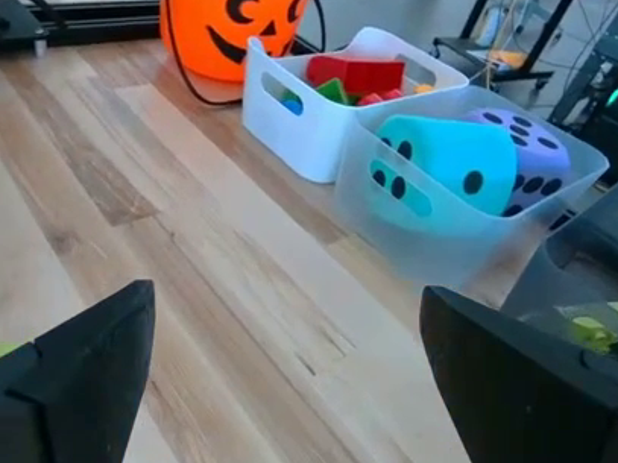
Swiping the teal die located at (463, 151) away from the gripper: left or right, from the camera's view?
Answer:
right
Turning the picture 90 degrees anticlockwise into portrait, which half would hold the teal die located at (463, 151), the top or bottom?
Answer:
top
